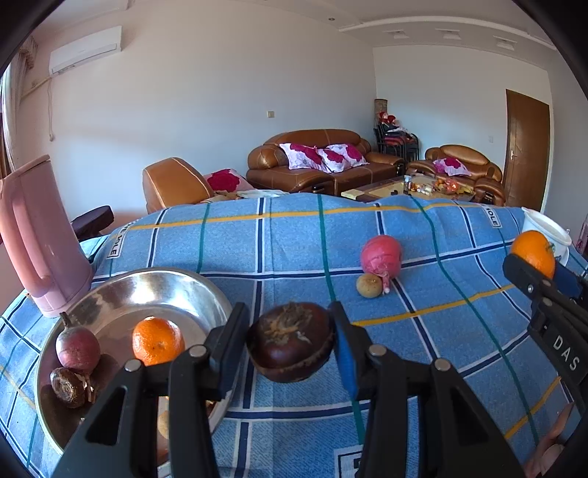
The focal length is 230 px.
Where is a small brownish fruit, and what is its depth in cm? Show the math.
Location: (368, 284)
Edges: (369, 273), (369, 298)
Span in the image = 298 - 273 = 25 px
True span ≈ 2.5 cm
Distance = focal length * true span / span in the image = 230 * 2.5 / 25 = 23.0 cm
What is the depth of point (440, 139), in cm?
285.3
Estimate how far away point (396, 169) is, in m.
2.859
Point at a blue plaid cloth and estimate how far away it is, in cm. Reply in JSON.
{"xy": [268, 253], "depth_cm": 27.1}
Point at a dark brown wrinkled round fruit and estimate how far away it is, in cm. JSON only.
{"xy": [290, 341], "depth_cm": 9.0}
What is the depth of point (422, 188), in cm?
153.9
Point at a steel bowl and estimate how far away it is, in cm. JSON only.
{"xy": [178, 296], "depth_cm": 22.0}
